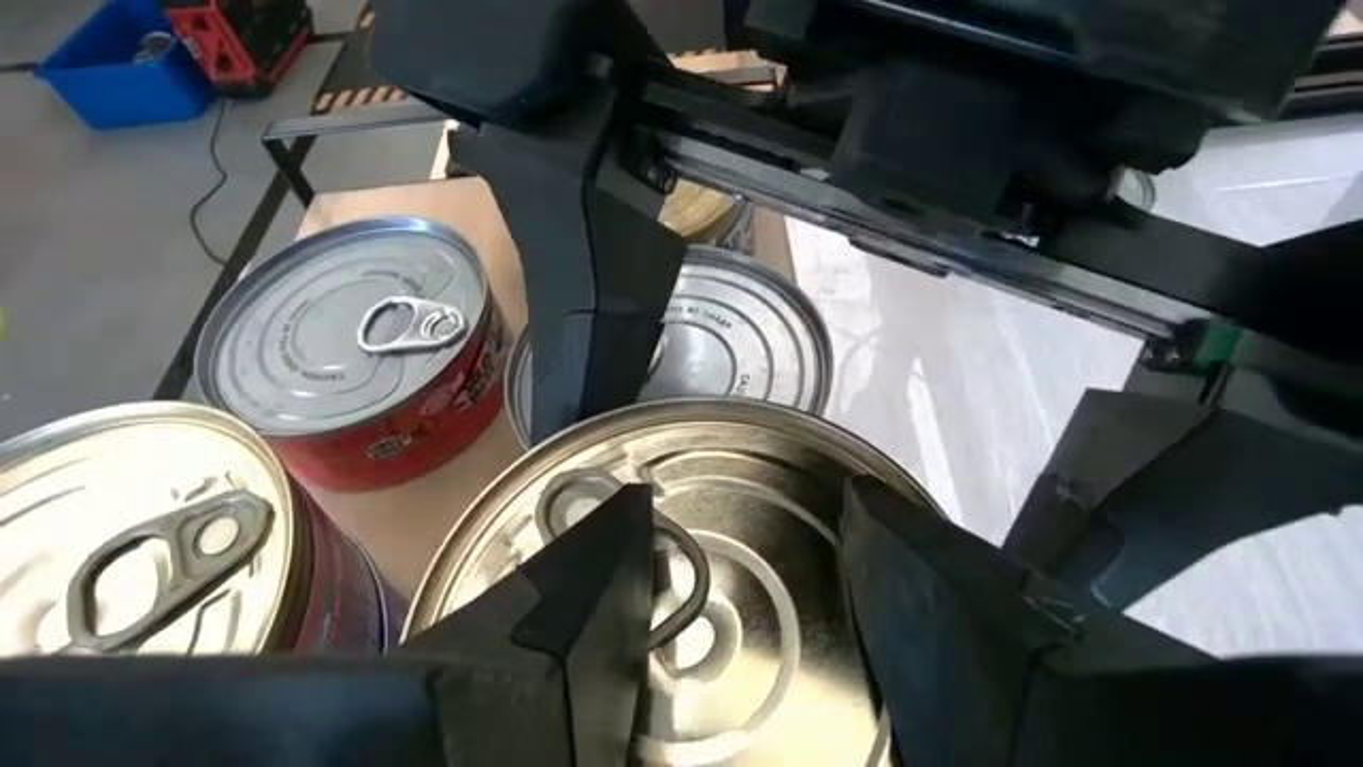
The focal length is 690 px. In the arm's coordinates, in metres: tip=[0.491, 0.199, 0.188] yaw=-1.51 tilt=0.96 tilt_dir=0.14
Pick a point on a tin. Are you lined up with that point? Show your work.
Tin: pixel (759, 699)
Going straight down, the gripper lands at: (752, 517)
Offset right in the image ≈ -0.001 m
Offset up in the image ≈ -0.027 m
Image right, in the arm's axes = (cos(yaw), sin(yaw)) = (cos(-1.51), sin(-1.51)) = (0.061, -0.998)
Image up, in the arm's axes = (-sin(yaw), cos(yaw)) = (0.998, 0.061)
Move = offset right × image right + offset up × image up = -0.001 × (0.061, -0.998) + (-0.027) × (0.998, 0.061) = (-0.027, -0.001) m
Target = tip + move = (0.491, 0.199) + (-0.027, -0.001) = (0.464, 0.198) m
Distance to move = √((-0.027)² + (-0.001)²) = 0.027 m
Lined up (within 0.02 m)? 0.027 ≥ 0.02, so no
